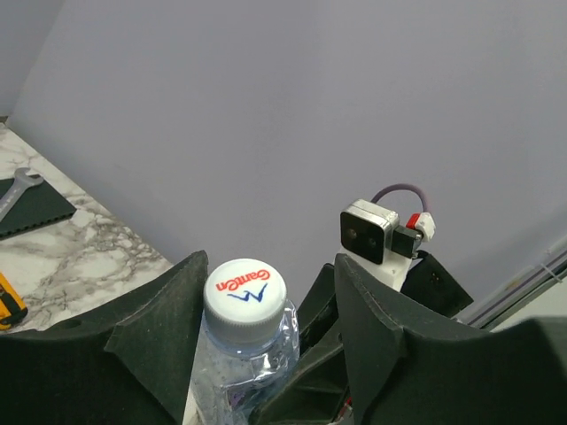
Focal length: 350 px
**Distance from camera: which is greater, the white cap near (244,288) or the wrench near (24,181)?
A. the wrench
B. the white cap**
A. the wrench

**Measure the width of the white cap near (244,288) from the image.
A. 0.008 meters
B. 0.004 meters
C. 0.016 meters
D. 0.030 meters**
D. 0.030 meters

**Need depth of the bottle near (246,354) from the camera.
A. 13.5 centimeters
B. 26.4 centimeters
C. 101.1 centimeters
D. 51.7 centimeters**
A. 13.5 centimeters

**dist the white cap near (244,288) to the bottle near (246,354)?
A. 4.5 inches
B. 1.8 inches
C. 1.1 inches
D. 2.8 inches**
C. 1.1 inches

